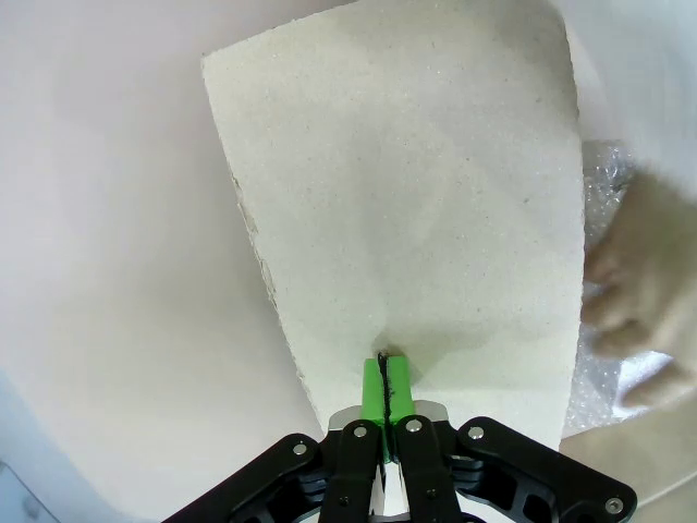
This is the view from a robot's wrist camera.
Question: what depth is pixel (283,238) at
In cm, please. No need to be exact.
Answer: About 13 cm from the camera.

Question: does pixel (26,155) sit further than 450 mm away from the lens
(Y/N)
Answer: N

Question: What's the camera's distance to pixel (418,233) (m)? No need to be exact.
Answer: Roughly 0.13 m.

